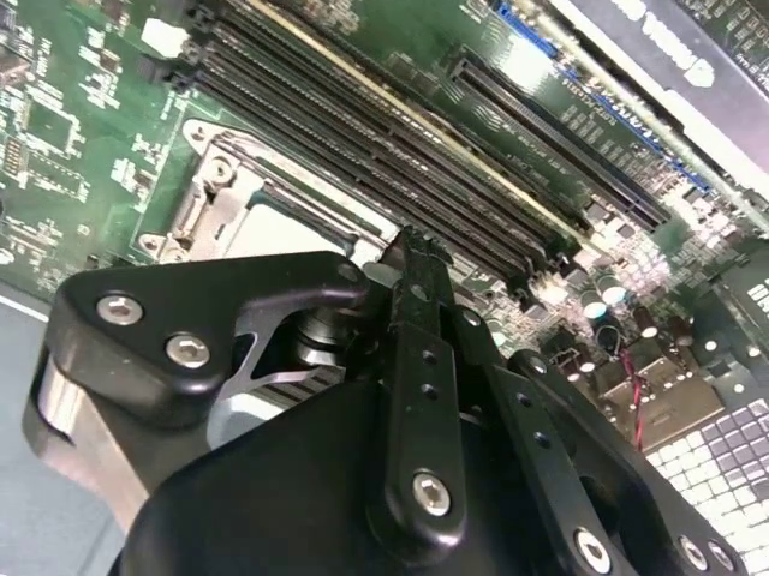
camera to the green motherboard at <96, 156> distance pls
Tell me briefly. About 171 mm from the camera.
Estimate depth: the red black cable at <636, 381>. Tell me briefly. Its depth is about 184 mm.
